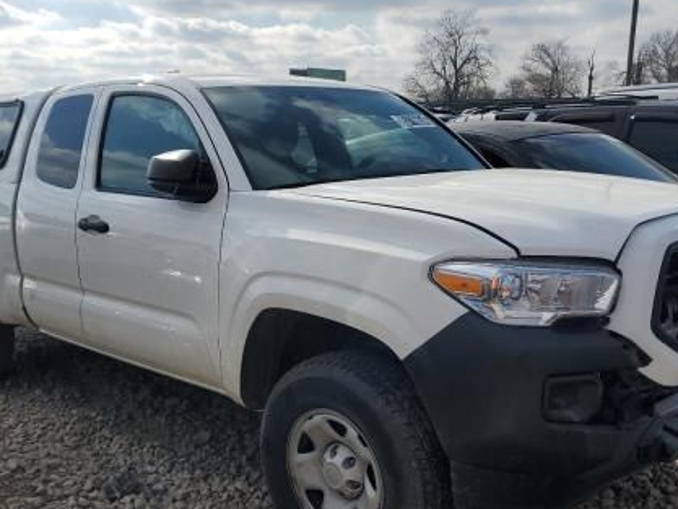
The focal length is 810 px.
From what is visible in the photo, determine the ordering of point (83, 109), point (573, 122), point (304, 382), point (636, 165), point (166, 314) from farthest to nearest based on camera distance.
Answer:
point (573, 122)
point (636, 165)
point (83, 109)
point (166, 314)
point (304, 382)

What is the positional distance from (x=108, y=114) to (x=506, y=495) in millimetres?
2760

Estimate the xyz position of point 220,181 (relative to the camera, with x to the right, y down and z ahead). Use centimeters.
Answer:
(-48, -30, 333)

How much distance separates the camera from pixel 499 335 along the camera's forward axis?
2372mm

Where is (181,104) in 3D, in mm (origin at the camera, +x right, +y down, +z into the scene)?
(-706, -668, 3669)

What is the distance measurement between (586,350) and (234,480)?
6.67 ft

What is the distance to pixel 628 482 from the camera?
352 cm

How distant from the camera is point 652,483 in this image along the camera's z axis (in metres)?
3.51

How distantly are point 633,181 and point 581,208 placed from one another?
99 centimetres

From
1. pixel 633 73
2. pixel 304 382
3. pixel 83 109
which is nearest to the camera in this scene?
pixel 304 382

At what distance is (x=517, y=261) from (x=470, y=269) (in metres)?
0.14

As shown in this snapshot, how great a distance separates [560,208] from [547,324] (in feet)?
1.63

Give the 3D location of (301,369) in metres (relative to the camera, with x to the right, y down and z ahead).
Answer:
(-0.14, 0.42, 2.92)

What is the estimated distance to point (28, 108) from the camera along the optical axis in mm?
4729

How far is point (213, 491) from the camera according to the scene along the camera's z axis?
3.69 metres

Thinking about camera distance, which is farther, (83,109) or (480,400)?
(83,109)

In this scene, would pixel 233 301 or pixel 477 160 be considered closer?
pixel 233 301

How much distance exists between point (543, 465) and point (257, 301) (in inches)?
47.6

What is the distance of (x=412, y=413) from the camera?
261 cm

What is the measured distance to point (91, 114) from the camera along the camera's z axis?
4.19 m

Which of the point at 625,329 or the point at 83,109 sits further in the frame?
the point at 83,109

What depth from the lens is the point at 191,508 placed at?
3570mm

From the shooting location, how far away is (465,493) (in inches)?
97.7
